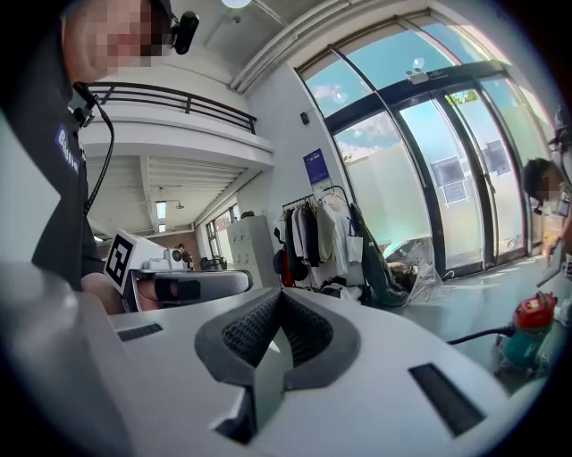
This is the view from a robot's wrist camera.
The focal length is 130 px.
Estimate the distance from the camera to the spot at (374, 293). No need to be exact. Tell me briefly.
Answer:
Looks like 1.3 m.
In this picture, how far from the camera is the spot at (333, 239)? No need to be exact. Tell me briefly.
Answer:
1.3 m or so.
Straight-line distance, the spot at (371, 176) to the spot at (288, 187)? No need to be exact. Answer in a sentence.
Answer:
I'd say 1.3 m.
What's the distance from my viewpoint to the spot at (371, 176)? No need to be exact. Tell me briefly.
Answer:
1.7 m or so.
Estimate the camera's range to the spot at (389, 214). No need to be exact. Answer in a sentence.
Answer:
It's roughly 1.6 m from the lens.
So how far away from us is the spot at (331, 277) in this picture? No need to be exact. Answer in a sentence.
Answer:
I'd estimate 1.9 m.
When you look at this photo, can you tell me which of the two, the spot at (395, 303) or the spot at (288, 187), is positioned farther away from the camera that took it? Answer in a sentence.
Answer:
The spot at (288, 187) is further away.
